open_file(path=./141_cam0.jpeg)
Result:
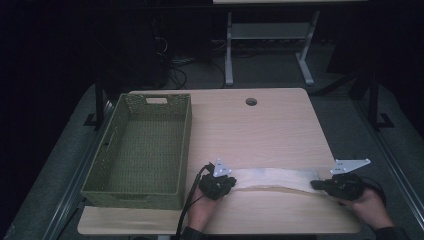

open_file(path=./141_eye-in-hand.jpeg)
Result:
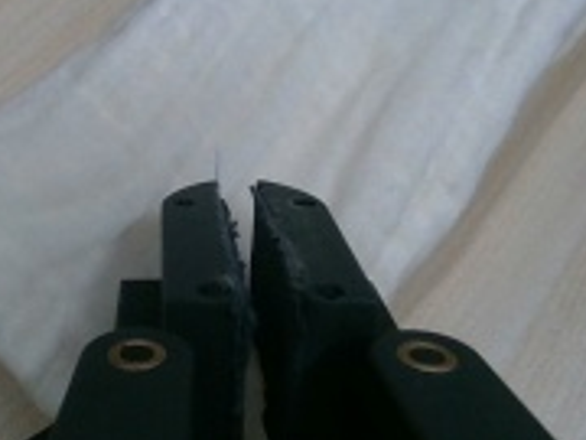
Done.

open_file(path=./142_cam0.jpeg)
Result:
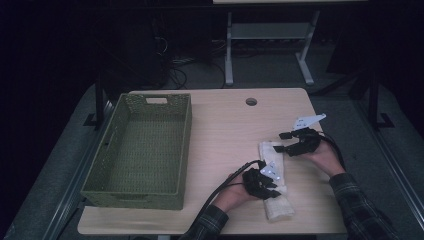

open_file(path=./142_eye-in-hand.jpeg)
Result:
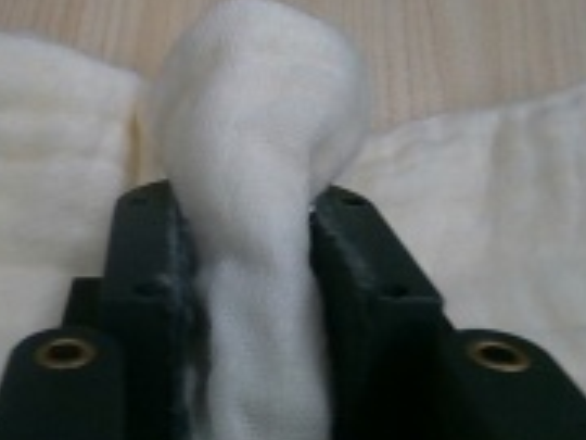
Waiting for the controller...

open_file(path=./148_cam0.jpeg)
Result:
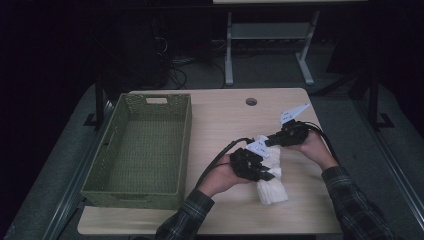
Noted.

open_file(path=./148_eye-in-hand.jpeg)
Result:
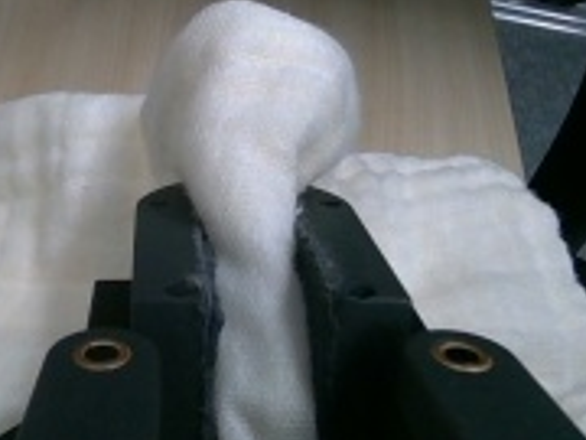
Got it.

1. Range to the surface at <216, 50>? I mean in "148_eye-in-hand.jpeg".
12.7 centimeters
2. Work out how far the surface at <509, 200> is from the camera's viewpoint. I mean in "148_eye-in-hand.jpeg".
13.1 centimeters
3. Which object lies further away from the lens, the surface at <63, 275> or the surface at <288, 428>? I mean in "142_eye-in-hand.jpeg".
The surface at <63, 275>
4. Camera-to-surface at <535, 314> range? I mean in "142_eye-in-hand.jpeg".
12.8 centimeters
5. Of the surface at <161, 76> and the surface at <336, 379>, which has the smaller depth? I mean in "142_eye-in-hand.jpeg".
The surface at <336, 379>
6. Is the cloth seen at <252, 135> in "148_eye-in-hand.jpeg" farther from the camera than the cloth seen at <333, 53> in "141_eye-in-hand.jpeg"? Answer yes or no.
No
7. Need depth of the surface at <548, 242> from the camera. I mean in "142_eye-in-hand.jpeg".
13.5 centimeters
